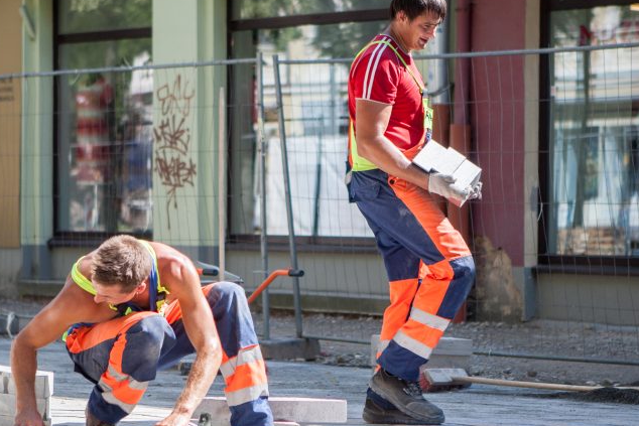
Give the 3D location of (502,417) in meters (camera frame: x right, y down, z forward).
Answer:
(0.89, 0.99, 12.67)

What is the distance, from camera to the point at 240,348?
10151 mm

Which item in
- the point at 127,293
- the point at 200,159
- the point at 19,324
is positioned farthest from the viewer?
the point at 200,159

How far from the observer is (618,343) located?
66.4ft

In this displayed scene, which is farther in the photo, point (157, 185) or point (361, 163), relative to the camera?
point (157, 185)

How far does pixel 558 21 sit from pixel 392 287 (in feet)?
36.4

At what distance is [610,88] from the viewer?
72.7 ft

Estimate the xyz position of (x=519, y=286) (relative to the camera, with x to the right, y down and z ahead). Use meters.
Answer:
(1.70, 0.63, 22.18)

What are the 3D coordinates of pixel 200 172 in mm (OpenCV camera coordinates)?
(-1185, -400, 25848)

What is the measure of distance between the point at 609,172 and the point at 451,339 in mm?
7032

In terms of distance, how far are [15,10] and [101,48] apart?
1152mm

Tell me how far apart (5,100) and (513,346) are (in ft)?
33.6

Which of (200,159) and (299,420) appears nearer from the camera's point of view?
(299,420)

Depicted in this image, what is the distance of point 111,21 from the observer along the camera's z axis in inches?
1104

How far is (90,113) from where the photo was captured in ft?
93.4

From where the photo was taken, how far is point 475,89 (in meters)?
22.5

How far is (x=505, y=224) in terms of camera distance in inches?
881

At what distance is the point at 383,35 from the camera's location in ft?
39.3

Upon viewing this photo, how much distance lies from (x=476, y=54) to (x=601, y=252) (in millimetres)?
4875

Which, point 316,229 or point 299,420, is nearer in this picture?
point 299,420

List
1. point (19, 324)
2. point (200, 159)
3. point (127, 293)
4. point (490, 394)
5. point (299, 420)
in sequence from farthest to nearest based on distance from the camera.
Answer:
point (200, 159), point (19, 324), point (490, 394), point (299, 420), point (127, 293)

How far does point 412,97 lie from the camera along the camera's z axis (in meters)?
11.9

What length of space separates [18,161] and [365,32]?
5349 mm
